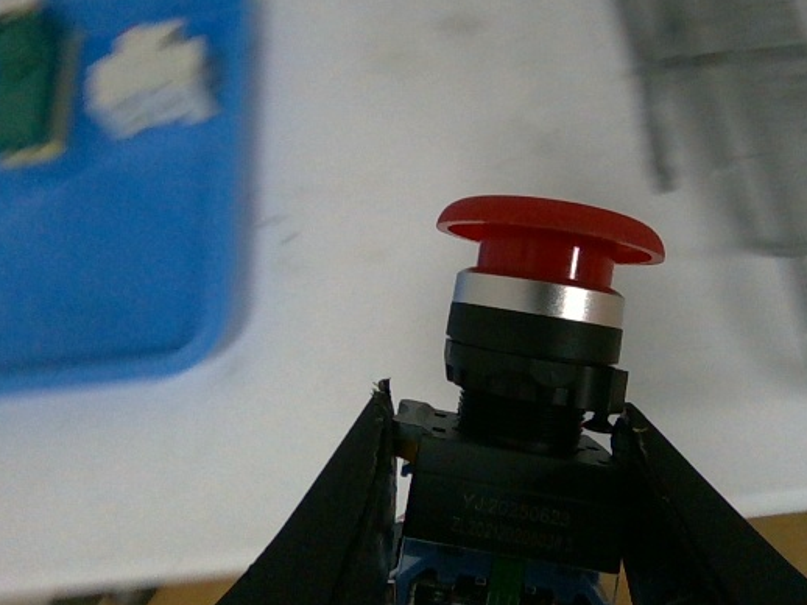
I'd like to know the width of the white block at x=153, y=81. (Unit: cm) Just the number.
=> 7.9
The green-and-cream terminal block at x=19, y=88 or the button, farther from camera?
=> green-and-cream terminal block
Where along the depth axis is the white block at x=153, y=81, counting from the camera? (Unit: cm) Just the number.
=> 41.3
